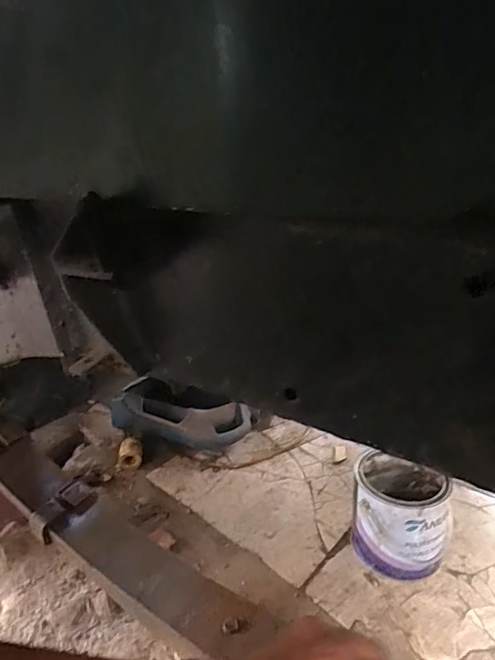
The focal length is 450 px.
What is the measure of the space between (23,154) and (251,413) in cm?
91.6

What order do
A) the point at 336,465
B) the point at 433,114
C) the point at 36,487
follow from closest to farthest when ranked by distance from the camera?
the point at 433,114 → the point at 36,487 → the point at 336,465

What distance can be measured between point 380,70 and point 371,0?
0.071m

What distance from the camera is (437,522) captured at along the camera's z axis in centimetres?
66.9

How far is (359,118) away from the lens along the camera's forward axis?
421mm

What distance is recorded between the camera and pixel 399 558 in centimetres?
68.8

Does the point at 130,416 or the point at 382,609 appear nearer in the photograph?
the point at 382,609

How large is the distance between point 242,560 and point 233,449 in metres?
0.281

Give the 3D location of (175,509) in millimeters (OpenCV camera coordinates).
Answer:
(-136, 340, 860)

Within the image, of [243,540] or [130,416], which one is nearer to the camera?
[243,540]

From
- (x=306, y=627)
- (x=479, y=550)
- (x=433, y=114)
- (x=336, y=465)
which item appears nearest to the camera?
(x=306, y=627)

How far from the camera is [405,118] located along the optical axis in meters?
0.437

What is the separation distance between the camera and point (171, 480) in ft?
3.073

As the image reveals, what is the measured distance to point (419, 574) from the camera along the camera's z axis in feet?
2.334

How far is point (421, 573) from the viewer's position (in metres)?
0.712

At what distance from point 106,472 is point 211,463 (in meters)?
0.218

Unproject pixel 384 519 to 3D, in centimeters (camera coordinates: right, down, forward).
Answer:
(20.4, 28.1, 67.4)

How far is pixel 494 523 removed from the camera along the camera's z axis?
2.590 feet

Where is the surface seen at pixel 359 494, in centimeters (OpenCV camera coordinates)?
(17.3, 25.3, 69.9)

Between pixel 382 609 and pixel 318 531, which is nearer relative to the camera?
pixel 382 609

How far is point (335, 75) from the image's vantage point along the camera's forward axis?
36.5 cm

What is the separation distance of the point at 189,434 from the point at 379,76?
0.792 meters

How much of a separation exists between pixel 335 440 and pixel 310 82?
2.693ft
